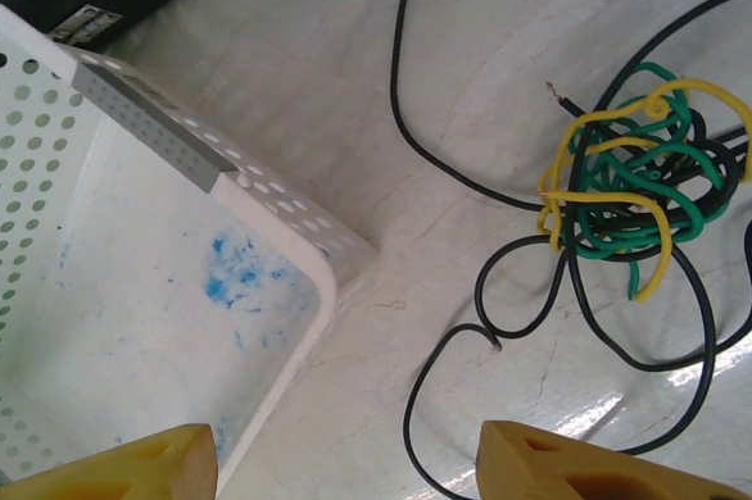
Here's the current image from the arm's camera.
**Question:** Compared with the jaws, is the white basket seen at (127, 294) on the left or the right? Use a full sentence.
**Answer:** In this image, the white basket sits on the gripper's left.

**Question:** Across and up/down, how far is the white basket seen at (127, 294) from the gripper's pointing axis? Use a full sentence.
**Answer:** The sideways and vertical offset from the gripper's axis to the white basket seen at (127, 294) is 0.139 m left and 0.092 m down.

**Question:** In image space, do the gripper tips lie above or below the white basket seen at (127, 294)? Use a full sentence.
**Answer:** In the camera image, the gripper tips are below the white basket seen at (127, 294).

